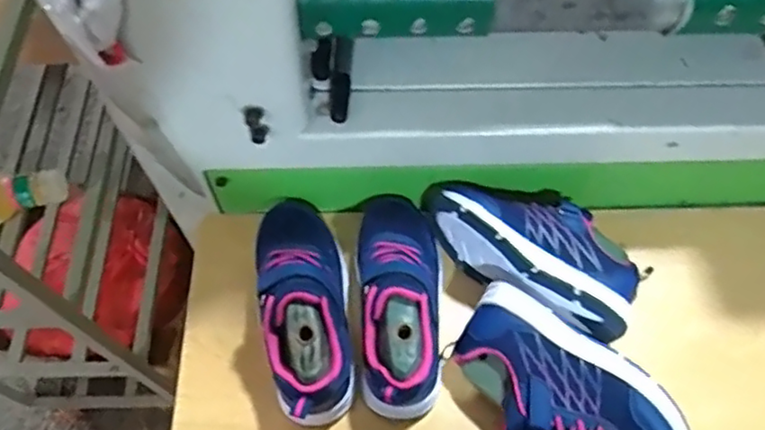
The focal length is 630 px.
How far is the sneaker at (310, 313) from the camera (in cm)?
54.9
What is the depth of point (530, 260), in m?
0.538
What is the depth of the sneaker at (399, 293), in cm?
54.1
